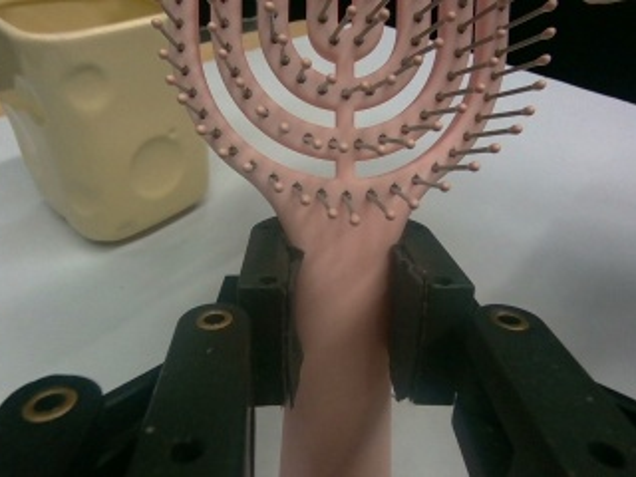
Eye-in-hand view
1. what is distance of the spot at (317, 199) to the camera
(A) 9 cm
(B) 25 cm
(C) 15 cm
A
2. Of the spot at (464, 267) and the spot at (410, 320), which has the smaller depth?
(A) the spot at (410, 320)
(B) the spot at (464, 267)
A
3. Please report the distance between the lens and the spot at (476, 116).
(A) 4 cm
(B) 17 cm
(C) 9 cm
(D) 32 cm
C
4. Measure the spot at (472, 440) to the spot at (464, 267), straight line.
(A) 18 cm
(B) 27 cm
A
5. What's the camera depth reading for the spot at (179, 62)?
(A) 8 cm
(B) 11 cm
A
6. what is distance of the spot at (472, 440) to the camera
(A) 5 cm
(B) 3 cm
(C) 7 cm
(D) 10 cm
C
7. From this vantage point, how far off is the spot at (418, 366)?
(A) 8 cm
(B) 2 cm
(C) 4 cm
A
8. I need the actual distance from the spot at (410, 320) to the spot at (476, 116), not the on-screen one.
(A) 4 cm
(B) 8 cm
A
